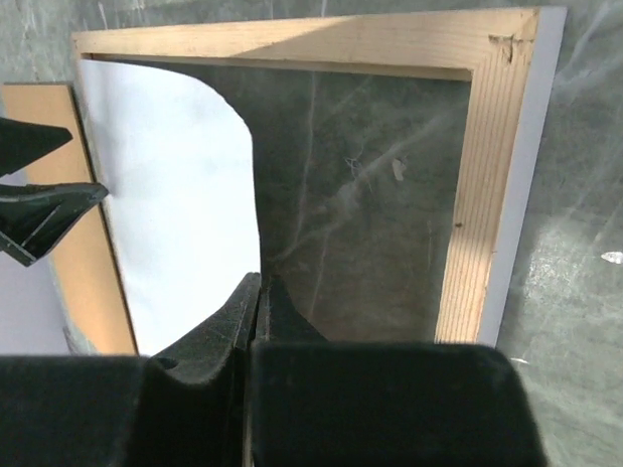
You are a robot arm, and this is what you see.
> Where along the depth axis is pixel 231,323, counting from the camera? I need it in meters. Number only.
0.096
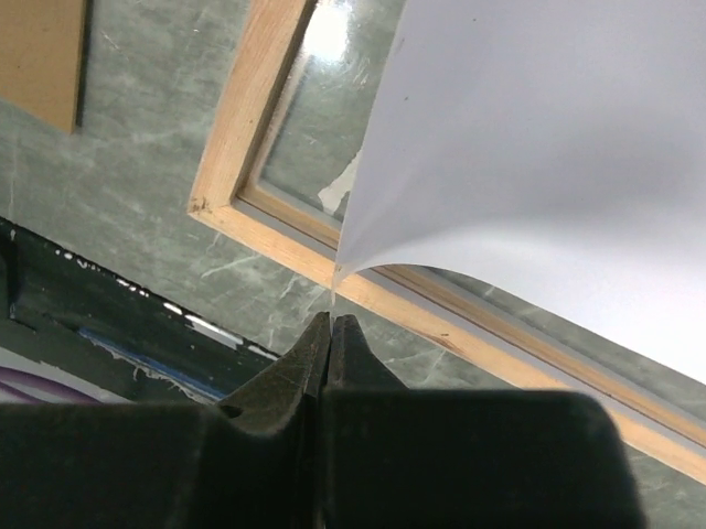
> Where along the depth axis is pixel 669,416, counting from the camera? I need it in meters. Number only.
0.231
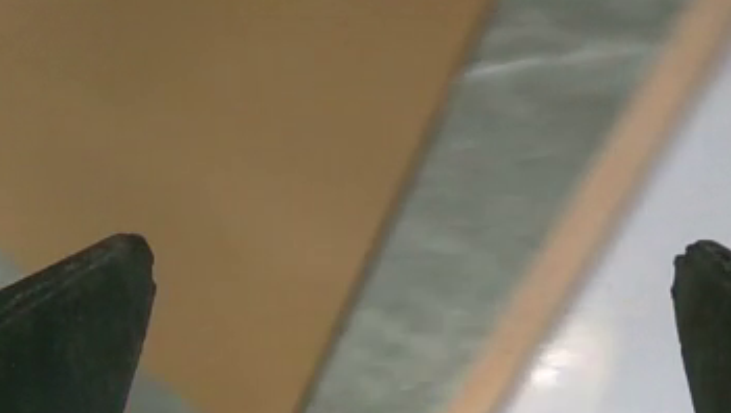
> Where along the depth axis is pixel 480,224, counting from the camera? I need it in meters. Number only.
0.350
